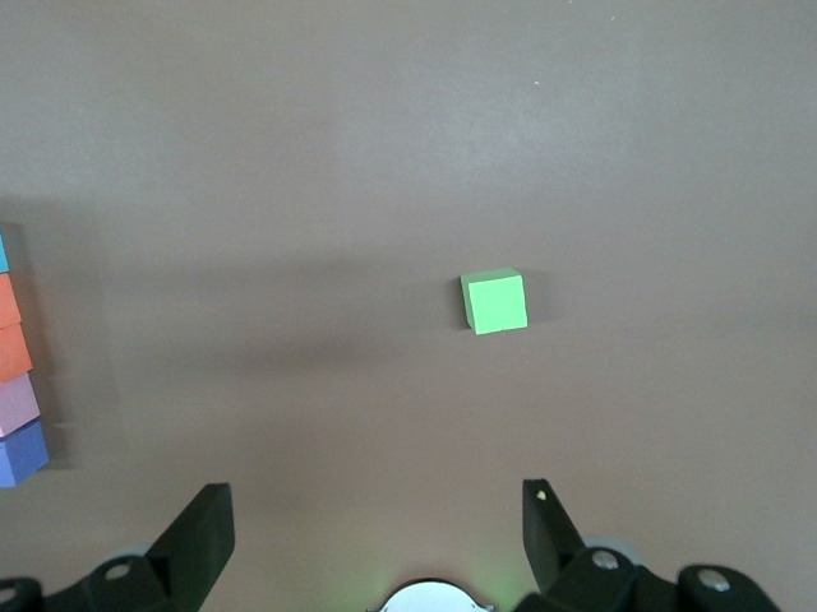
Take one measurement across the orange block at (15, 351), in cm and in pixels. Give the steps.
Real span ≈ 6.3 cm
Endpoints: (15, 324), (15, 376)
Apparent span = 376 - 324 = 52 px
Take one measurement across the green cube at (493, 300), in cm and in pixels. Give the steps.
Real span ≈ 6.6 cm
Endpoints: (465, 305), (524, 296)
Apparent span = √((524 - 465)² + (305 - 296)²) = 60 px
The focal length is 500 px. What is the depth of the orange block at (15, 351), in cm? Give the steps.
Depth = focal length · real span / apparent span = 500 · 6.3 / 52 = 60.6 cm
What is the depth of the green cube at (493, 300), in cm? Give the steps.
Depth = focal length · real span / apparent span = 500 · 6.6 / 60 = 55.0 cm
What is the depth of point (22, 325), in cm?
60.7
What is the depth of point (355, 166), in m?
0.563
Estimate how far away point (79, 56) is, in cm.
53.4
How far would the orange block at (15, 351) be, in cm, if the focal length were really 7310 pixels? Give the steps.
Depth = focal length · real span / apparent span = 7310 · 6.3 / 52 = 885.6 cm
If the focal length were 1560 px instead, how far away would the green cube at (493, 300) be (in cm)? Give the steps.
Depth = focal length · real span / apparent span = 1560 · 6.6 / 60 = 171.6 cm
